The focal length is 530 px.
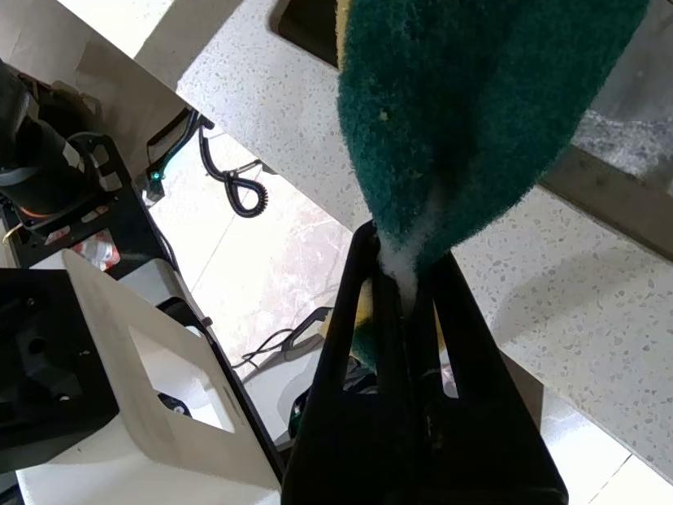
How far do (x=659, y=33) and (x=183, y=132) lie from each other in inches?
66.48

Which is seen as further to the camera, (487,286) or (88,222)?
(88,222)

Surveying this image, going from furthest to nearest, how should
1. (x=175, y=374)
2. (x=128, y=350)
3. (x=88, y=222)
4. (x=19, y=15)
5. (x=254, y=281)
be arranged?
(x=19, y=15) → (x=254, y=281) → (x=88, y=222) → (x=175, y=374) → (x=128, y=350)

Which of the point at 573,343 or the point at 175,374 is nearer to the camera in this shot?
the point at 573,343

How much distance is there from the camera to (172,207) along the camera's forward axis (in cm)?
193.5

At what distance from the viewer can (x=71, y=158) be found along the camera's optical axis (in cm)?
61.9

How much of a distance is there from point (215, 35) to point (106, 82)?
198.7cm

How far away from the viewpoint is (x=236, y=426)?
1.528 feet

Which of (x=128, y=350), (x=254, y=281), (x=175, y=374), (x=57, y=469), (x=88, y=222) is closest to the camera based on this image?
(x=57, y=469)

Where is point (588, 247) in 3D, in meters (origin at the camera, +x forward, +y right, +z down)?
(0.323, 0.157, -0.003)

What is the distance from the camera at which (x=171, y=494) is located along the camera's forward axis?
316 mm

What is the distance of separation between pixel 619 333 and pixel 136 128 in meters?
2.092

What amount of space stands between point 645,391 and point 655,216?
0.252 m

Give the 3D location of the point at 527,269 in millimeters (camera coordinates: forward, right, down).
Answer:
(340, 125, 11)

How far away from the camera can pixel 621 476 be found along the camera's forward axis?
3.554ft

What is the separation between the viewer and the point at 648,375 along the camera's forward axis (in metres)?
0.296

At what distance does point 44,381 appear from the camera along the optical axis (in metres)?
0.262

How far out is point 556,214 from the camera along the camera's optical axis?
0.335 m

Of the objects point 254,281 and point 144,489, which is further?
point 254,281

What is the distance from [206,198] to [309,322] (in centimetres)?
78.9

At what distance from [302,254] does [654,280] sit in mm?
1326

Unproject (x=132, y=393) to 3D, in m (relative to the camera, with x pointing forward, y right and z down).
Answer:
(0.294, -0.114, 0.079)

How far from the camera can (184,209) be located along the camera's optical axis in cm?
190.3
